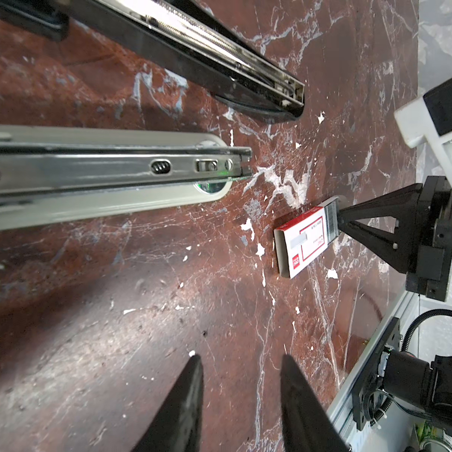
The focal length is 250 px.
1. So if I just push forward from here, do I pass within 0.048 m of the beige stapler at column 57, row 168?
Nope.
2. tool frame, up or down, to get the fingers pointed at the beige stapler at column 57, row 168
Up.
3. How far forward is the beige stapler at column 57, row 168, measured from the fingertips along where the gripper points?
0.021 m.
